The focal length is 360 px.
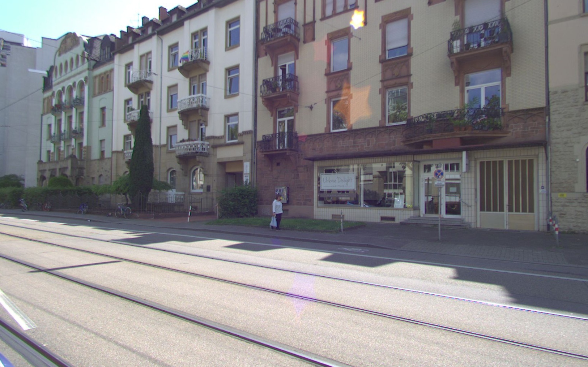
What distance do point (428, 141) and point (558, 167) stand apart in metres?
5.16

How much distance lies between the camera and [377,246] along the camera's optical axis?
1209cm

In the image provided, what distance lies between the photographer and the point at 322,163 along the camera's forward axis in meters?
21.5

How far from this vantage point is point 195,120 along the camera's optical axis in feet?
93.1

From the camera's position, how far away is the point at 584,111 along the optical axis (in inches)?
569

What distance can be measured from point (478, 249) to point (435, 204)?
943 centimetres

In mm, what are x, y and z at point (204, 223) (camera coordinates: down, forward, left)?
(2180, 20211, 5043)

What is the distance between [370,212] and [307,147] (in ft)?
18.4

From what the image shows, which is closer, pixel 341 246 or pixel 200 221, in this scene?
pixel 341 246

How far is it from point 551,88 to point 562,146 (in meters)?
2.41

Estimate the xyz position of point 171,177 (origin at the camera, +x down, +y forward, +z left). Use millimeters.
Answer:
(-530, 31524, 10770)

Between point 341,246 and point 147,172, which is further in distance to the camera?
point 147,172

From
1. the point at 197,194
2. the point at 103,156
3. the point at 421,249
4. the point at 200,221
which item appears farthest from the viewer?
the point at 103,156

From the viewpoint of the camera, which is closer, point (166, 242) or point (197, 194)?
point (166, 242)

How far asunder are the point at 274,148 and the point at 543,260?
16667 millimetres

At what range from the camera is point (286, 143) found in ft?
77.4

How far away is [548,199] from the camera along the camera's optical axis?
15000mm

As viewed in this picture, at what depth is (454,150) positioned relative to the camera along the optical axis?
1695 cm

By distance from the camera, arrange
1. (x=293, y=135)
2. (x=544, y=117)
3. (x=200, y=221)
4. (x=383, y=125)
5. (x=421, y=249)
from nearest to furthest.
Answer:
(x=421, y=249)
(x=544, y=117)
(x=383, y=125)
(x=200, y=221)
(x=293, y=135)

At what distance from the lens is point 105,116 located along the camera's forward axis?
3787 cm

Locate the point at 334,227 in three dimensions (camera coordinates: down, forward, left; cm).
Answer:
(183, 1543, -173)

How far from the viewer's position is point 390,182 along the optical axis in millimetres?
22817

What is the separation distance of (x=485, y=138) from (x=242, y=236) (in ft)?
38.2
